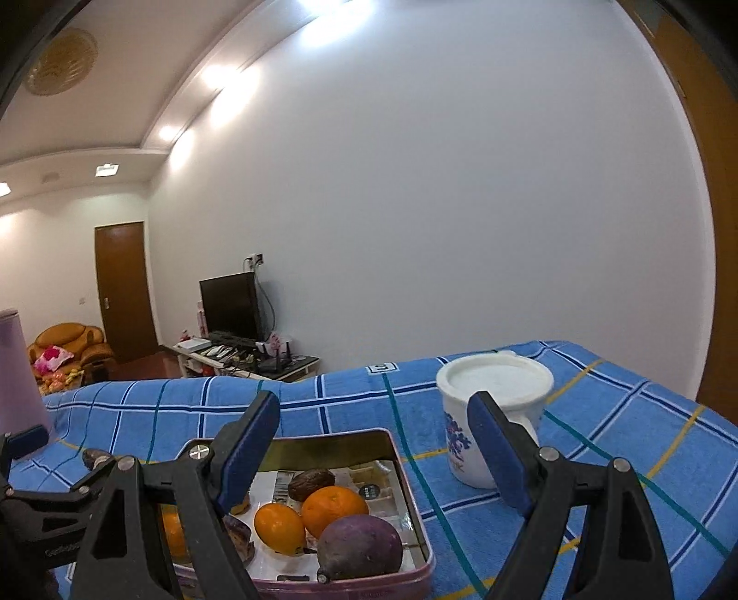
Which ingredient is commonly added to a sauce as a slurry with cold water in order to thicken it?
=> Cornstarch
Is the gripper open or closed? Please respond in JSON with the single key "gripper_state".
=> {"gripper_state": "open"}
Which is at a greater distance from the camera, the surface at (374, 194) or the surface at (576, 299)?
=> surface at (374, 194)
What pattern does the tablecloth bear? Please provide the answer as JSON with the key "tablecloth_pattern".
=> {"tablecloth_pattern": "plaid"}
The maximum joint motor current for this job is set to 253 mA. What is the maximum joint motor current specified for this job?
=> 253 mA
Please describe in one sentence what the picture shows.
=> A robotic gripper is positioned over a table on which there are a tray of fruit and a white lidded cup, with a living area containing a television and an armchair in the background.
Report the depth value at the spot at (498, 377). Measure in centimeters. Number only.
=> 22.4
